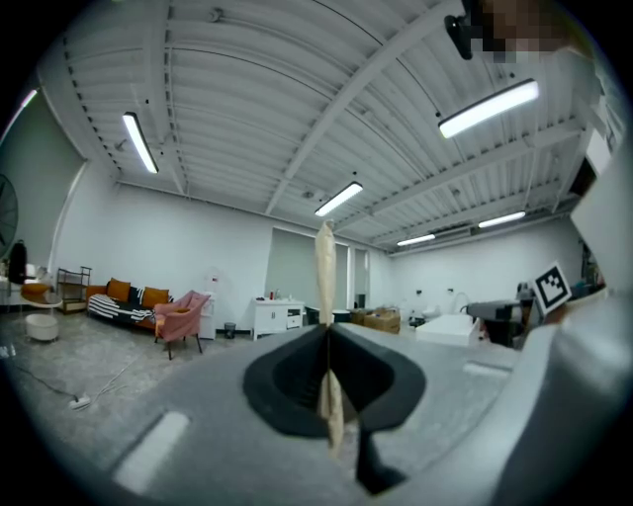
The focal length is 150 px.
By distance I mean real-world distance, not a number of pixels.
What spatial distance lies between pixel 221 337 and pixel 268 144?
3.264 meters

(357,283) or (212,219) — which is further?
(357,283)

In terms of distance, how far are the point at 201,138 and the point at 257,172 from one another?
0.986 metres

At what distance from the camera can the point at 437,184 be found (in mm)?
1842

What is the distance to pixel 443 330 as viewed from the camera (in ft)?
4.960

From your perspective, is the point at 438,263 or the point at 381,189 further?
the point at 438,263

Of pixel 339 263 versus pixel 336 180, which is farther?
pixel 339 263

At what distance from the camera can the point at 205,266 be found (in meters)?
2.486

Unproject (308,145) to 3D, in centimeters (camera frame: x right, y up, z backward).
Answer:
(-16.9, 122.0, -151.1)

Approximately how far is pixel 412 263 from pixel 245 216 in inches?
218.17

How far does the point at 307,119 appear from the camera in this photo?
1.311 metres

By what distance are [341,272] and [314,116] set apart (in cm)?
390.0

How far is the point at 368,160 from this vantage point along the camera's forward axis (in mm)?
1862

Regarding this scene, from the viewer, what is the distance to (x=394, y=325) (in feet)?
10.187

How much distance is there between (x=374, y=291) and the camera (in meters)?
4.909

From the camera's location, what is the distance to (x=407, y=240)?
4229 mm

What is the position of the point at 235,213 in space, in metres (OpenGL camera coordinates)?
(-1.942, 0.834, -3.017)

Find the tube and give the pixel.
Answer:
[323, 264]
